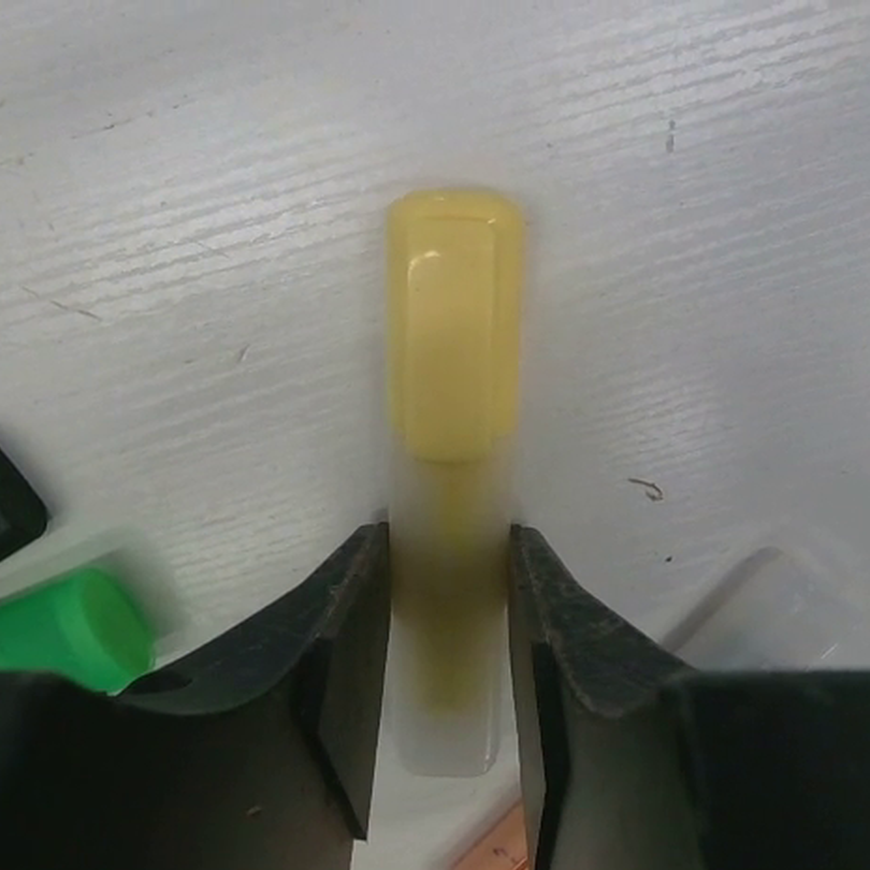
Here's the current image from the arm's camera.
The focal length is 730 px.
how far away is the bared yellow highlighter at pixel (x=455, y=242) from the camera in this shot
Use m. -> 0.118 meters
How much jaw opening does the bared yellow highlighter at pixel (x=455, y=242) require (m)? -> 0.022 meters
